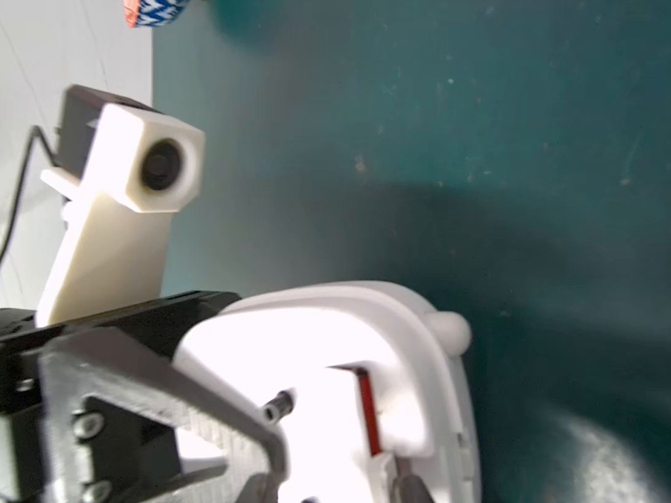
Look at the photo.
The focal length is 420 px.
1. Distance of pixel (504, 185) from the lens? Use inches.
Close to 4.9 in.
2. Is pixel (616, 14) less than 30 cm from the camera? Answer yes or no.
yes
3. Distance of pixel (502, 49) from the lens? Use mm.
Roughly 126 mm.
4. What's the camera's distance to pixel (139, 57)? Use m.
Maybe 0.576 m.
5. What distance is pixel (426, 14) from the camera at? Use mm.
I'd say 150 mm.
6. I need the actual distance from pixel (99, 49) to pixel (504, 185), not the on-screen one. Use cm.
My estimate is 60.9 cm.
